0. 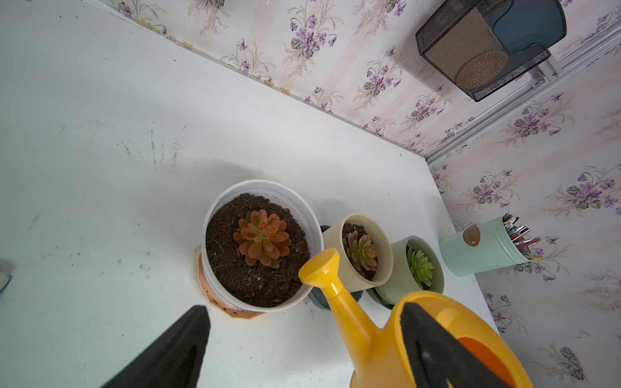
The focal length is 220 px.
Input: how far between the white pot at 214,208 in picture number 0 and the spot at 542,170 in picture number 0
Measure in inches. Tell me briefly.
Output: Close to 35.0 inches.
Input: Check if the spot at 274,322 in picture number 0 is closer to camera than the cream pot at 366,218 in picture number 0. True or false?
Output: true
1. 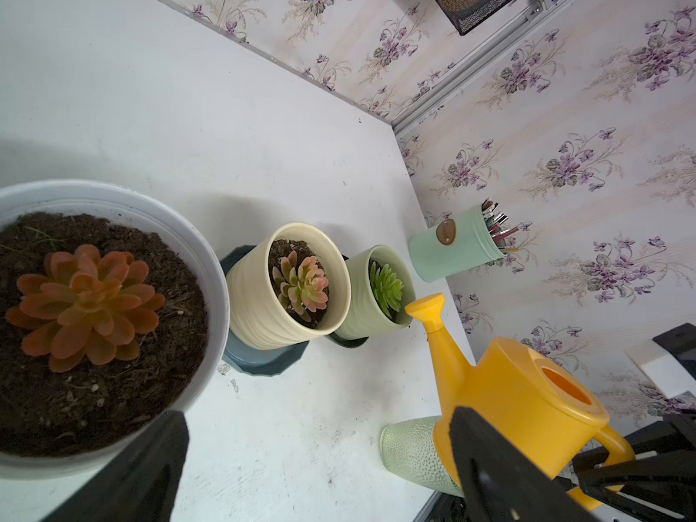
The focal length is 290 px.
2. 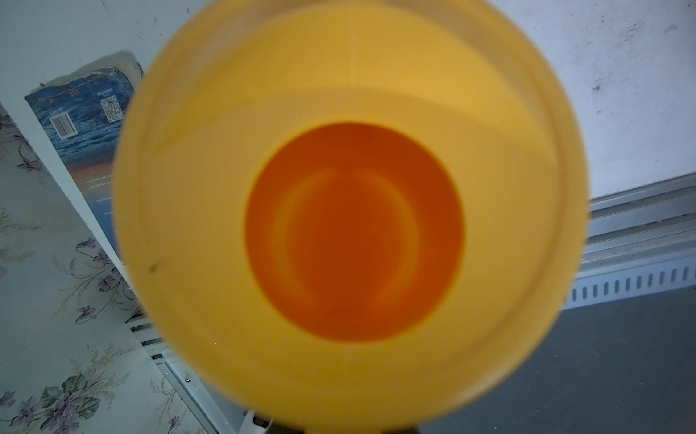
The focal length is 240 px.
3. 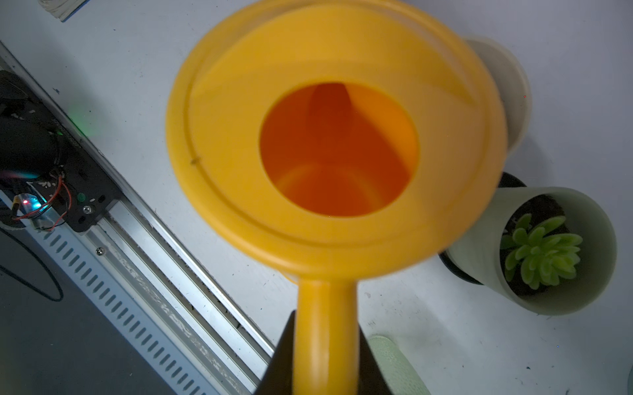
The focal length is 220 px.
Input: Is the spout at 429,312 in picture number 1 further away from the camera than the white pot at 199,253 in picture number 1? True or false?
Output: true
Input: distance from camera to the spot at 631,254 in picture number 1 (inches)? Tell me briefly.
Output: That's 24.6 inches.
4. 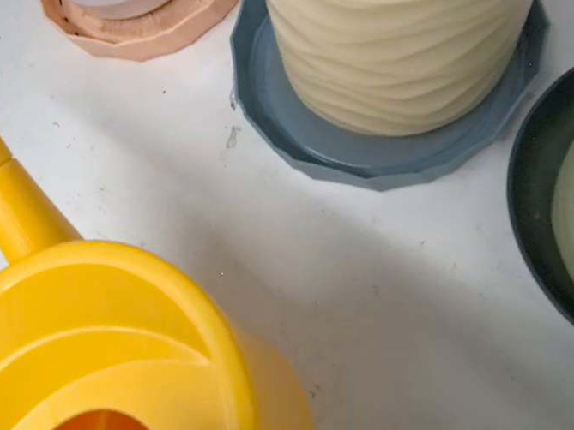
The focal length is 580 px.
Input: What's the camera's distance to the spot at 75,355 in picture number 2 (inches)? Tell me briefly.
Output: I'd say 13.0 inches.
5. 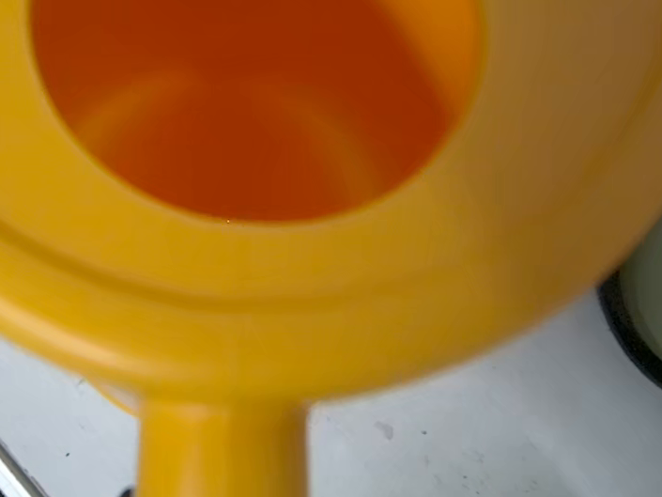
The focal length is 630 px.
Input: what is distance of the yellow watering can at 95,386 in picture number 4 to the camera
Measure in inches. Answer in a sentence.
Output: The yellow watering can at 95,386 in picture number 4 sits about 5.4 inches away.
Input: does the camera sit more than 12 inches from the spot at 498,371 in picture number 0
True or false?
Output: false
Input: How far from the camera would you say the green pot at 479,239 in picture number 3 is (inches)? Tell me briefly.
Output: Close to 8.0 inches.
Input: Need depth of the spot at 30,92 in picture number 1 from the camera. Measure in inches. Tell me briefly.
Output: Estimated at 9.1 inches.
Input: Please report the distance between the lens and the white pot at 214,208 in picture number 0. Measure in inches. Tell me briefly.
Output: Close to 8.6 inches.
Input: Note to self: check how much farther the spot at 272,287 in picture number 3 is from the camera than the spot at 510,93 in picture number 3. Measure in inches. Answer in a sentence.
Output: The spot at 272,287 in picture number 3 is 3.7 inches farther back.
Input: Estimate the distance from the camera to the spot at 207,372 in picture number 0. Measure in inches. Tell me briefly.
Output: Roughly 9.6 inches from the viewpoint.
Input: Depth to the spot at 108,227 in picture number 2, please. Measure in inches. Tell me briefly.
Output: Roughly 12.6 inches.
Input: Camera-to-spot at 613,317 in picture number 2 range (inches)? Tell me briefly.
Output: Its depth is about 11.9 inches.
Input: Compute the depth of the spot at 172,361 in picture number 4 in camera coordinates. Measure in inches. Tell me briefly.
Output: It's about 5.3 inches away.
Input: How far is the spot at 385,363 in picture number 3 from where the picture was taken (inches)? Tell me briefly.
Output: That's 9.1 inches.
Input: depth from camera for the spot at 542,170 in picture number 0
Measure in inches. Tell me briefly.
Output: 25.0 inches or so.
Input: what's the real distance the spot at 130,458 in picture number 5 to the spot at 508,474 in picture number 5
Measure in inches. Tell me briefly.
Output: Estimated: 6.4 inches.
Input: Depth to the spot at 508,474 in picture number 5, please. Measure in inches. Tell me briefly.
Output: It's about 12.1 inches away.
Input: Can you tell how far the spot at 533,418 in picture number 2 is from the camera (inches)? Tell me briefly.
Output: Its depth is about 14.8 inches.
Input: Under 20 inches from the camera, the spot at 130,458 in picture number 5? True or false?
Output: true
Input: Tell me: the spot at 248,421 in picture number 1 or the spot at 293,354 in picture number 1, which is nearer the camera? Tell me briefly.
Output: It's the spot at 248,421 in picture number 1.
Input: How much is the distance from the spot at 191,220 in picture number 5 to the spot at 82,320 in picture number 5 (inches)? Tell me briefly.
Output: Straight line: 0.4 inches.
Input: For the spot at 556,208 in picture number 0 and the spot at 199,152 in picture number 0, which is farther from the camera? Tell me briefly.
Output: The spot at 556,208 in picture number 0 is further away.
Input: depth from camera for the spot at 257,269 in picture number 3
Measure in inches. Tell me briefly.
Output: That's 11.2 inches.
